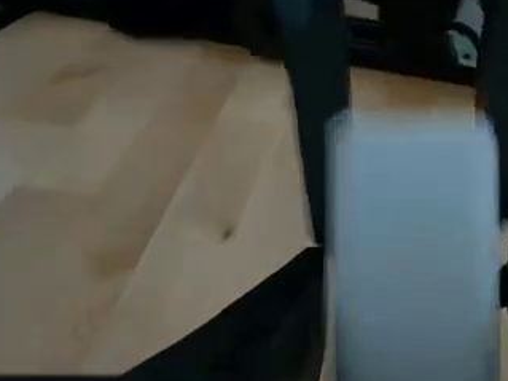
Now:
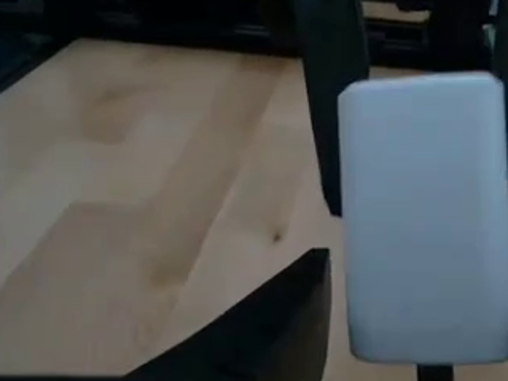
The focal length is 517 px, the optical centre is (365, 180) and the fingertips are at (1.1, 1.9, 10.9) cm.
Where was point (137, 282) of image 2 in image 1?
[82, 273]
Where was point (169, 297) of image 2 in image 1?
[114, 289]
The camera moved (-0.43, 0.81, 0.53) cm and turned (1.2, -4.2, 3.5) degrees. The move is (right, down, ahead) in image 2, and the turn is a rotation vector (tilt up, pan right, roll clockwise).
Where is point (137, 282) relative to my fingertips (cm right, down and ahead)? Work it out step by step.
Match in image 1: (82, 273)
Lens distortion: small
Without the rotation = (82, 273) rotated by (-1.2, 4.2, -3.5) degrees = (135, 296)
Disparity in y = 296 - 282 = 14 px
Pixels from centre = 296 - 180 = 116 px
Depth = (focal length * move down - pixels from centre * move ahead) / disparity = (517 * 0.81 - 116 * 0.53) / 14 = (418.77 - 61.48) / 14 = 357.29 / 14 = 25.5 cm
Right of the camera = (x - centre x) * depth / focal length = (137 - 365) * 25.5 / 517 = -11.2 cm
Down from the camera = (y - centre y) * depth / focal length = (282 - 180) * 25.5 / 517 = 5.0 cm
Offset = (right, down, depth) - fingertips = (-11.2, 5.0, 25.5) - (1.1, 1.9, 10.9) = (-12.3, 3.1, 14.6) cm
Would the fingertips close on that exact spot? no
